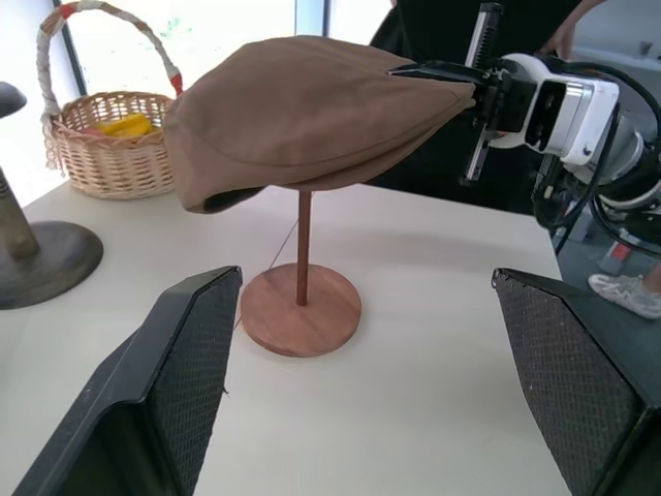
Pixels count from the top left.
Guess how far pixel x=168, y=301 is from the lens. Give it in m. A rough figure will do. 0.08 metres
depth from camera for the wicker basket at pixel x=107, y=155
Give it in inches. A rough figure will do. 22 inches
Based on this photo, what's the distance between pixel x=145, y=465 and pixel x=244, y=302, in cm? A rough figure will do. 39 centimetres
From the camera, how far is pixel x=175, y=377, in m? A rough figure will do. 0.07 metres
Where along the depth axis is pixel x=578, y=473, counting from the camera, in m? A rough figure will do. 0.07 metres
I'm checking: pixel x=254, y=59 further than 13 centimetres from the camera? Yes
